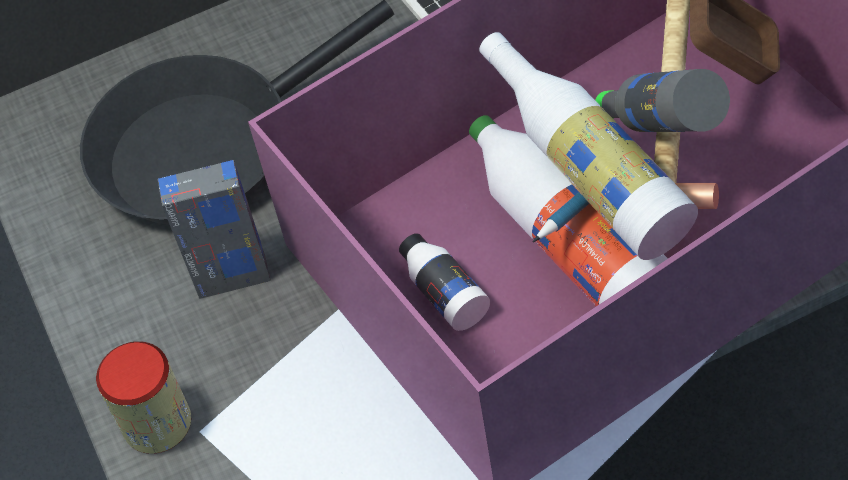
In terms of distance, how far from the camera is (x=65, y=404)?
289.1cm

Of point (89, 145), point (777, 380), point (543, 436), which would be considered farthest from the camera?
point (777, 380)

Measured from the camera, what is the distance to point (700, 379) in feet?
9.14

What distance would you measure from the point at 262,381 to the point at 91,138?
38.5cm

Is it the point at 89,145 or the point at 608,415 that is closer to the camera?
the point at 608,415

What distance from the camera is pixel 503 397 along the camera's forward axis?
155.4cm

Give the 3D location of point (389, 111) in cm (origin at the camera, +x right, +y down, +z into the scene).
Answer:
(-3.7, -13.9, 184.5)

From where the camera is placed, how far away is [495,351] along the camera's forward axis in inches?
70.62

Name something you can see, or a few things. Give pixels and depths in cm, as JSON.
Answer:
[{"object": "tray", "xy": [736, 37], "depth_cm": 181.7}, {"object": "can", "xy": [144, 397], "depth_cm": 168.5}]

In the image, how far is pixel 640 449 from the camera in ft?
8.94

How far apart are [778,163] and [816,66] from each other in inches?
4.87

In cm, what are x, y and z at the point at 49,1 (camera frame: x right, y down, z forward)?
(-44.0, -28.0, 200.6)

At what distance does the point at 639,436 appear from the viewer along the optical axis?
273.7 centimetres

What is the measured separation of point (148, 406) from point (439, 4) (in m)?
0.66

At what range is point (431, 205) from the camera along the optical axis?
1912mm

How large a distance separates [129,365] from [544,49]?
59.8cm

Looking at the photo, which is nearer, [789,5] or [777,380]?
[789,5]

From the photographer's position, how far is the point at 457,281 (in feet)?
5.87
